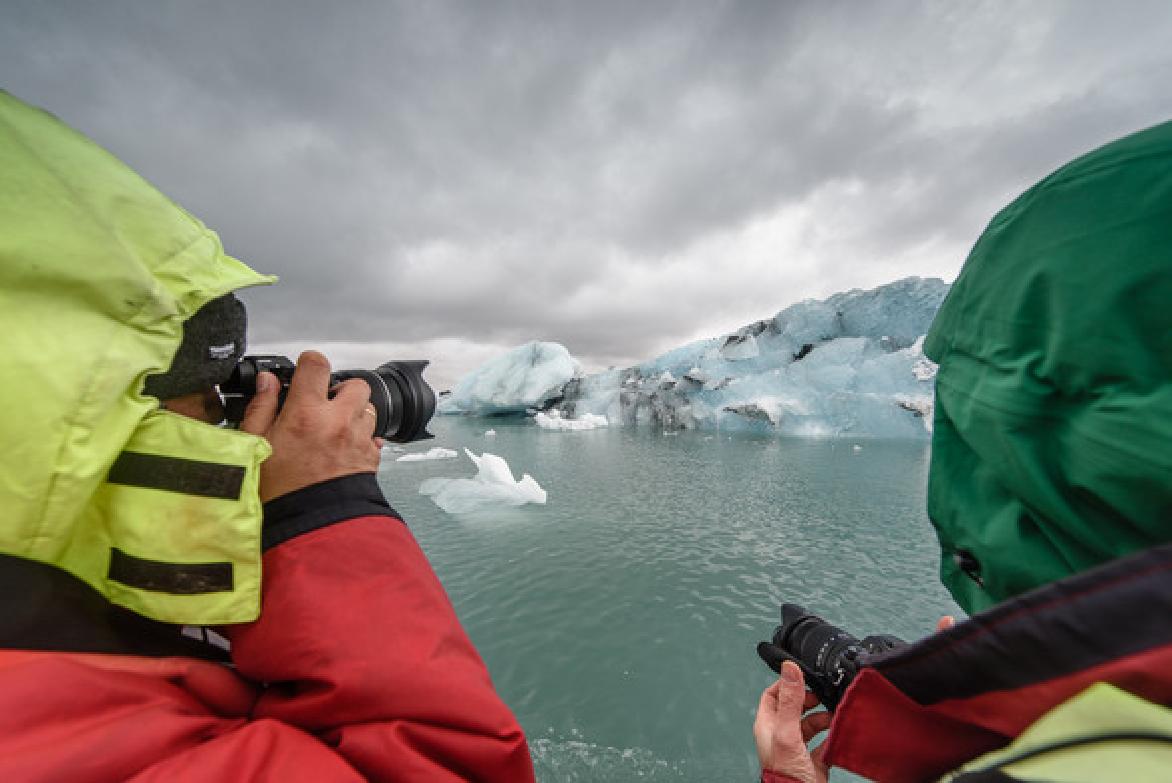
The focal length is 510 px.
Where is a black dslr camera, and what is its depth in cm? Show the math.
Position in the image: (384, 394)
Edge pixels: (221, 384), (434, 404)
Size in pixels = √((434 - 221)² + (404 - 384)²) = 214 px
Physical size ≈ 21.4 cm
Depth = focal length · physical size / size in pixels = 510 · 21.4 / 214 = 51.0 cm
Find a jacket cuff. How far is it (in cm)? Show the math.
Position in the image: (322, 507)
Edge pixels: (263, 527), (382, 491)
Size in pixels = √((382 - 263)² + (527 - 491)²) = 124 px
Physical size ≈ 8.4 cm
Depth = focal length · physical size / size in pixels = 510 · 8.4 / 124 = 34.5 cm
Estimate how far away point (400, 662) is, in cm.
30.2
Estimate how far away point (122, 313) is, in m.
0.272
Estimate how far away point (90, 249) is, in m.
0.263
